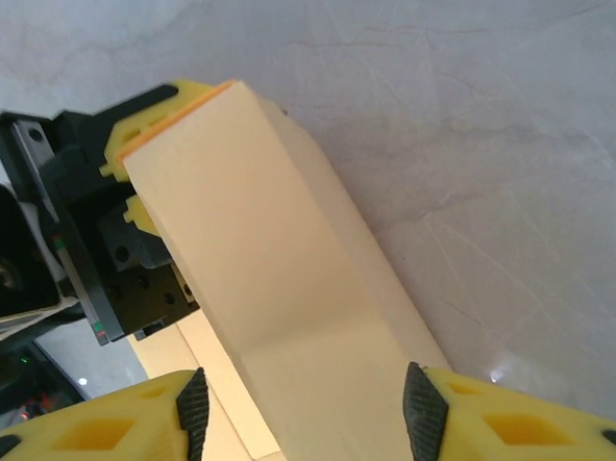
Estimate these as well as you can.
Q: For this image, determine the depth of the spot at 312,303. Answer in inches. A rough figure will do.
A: Its depth is about 4 inches.
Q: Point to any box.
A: 273,277
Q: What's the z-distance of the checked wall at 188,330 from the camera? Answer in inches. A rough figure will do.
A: I'd need a view that shows the checked wall, and this one doesn't.
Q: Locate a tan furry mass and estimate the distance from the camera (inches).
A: No tan furry mass in view, so I can't say.
